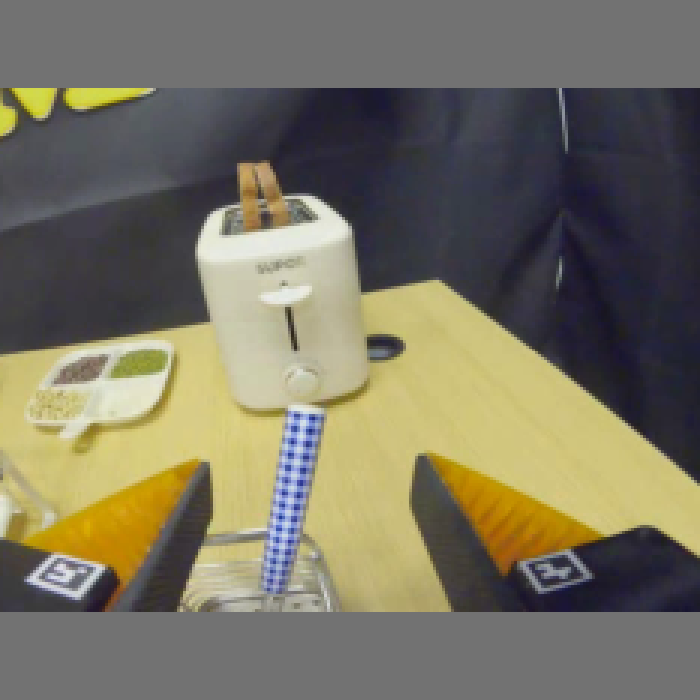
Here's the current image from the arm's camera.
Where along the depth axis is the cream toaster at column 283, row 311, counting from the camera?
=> Approximately 31.3cm.
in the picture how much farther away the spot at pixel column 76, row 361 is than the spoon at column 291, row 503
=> Approximately 32.7cm.
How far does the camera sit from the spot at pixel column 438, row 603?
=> Approximately 20.9cm.
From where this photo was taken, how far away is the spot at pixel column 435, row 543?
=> Approximately 12.2cm.
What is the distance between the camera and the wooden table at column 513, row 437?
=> Approximately 33.3cm.
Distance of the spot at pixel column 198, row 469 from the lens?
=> Approximately 14.1cm.
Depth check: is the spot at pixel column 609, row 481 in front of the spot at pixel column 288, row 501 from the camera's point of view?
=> No.
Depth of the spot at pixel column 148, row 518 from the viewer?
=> Approximately 10.4cm.
